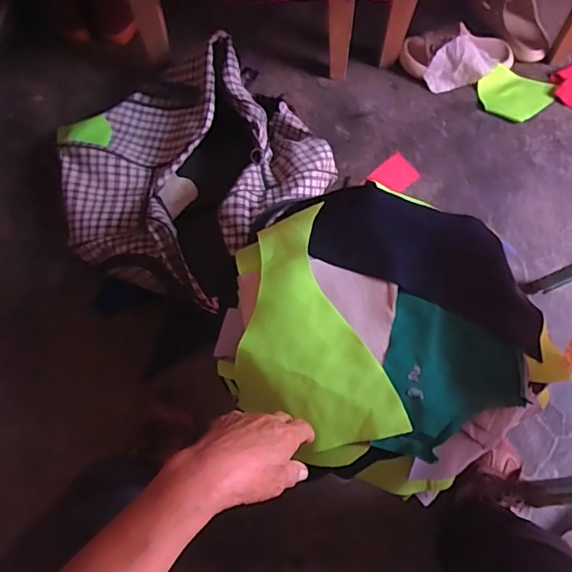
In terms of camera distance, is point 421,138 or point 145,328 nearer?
point 145,328

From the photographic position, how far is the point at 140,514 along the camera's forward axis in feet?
1.078

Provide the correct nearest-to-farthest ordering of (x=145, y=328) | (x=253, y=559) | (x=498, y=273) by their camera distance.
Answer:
(x=498, y=273)
(x=253, y=559)
(x=145, y=328)

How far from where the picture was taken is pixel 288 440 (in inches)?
15.73

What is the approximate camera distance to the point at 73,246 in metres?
0.780

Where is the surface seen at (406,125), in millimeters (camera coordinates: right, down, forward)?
(226, -300, 934)

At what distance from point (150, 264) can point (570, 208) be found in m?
0.734

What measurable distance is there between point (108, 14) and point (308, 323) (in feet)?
2.599

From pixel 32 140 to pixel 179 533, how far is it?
77.7cm

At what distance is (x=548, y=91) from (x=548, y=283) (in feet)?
1.331

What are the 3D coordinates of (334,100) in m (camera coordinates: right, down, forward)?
(0.089, -0.339, 0.914)

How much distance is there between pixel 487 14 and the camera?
98.9 centimetres

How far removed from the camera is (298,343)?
498 mm

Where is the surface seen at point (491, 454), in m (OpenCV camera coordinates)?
(0.302, 0.248, 0.718)

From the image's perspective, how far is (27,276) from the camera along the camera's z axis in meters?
0.772

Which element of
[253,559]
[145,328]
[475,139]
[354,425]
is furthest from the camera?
[475,139]

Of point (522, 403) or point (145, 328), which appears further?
point (145, 328)

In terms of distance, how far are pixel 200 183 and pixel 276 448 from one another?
60.1cm

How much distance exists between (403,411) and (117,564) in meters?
0.283

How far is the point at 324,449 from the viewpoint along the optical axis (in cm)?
49.7

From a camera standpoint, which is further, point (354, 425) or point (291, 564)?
point (291, 564)

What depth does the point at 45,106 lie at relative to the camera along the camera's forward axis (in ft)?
2.952

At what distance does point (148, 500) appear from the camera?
0.336 metres
